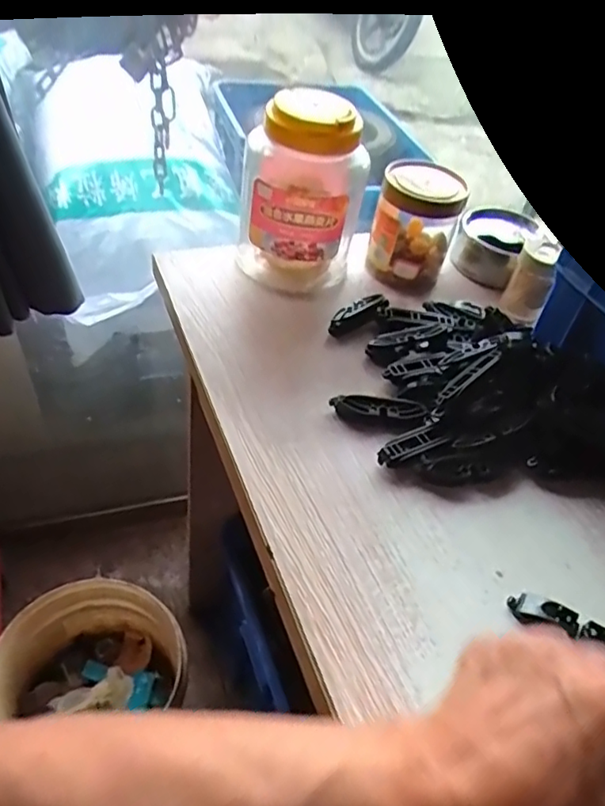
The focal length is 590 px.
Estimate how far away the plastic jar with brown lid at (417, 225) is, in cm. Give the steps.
Endpoints: (434, 163), (388, 285)
True span ≈ 13.7 cm
Span in the image = √((434 - 388)² + (285 - 163)²) = 130 px
Depth = focal length × true span / span in the image = 590 × 13.7 / 130 = 62.2 cm
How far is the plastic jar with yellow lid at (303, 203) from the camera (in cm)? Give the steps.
Endpoints: (312, 87), (297, 294)
True span ≈ 20.3 cm
Span in the image = √((312 - 297)² + (294 - 87)²) = 208 px
Depth = focal length × true span / span in the image = 590 × 20.3 / 208 = 57.6 cm
